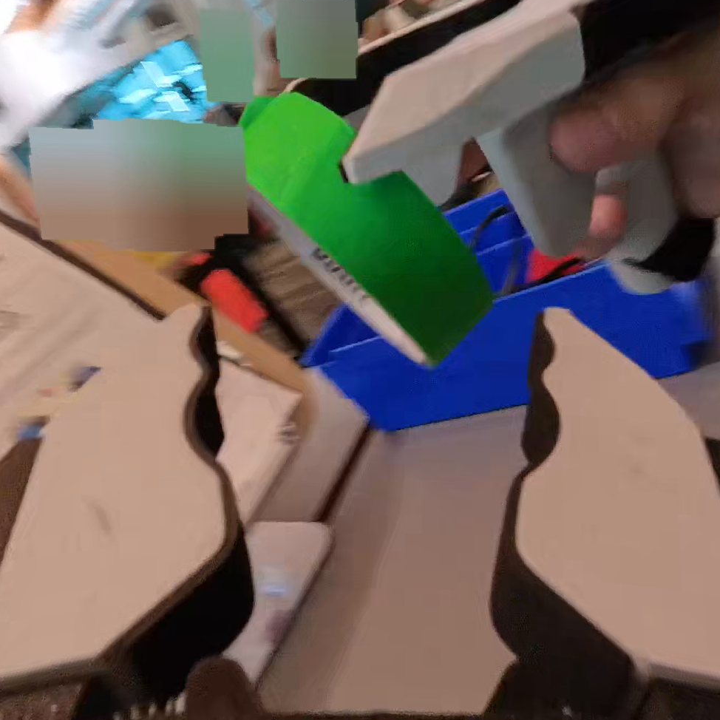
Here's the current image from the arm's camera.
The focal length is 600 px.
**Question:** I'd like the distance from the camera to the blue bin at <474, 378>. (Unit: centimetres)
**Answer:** 45.2

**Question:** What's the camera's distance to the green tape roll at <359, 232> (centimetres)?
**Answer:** 13.2

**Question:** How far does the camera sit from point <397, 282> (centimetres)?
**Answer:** 13.8

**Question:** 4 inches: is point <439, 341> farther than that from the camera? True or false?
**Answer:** true

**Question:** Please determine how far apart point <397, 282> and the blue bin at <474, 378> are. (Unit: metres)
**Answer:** 0.325

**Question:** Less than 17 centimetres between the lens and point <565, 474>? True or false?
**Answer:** true

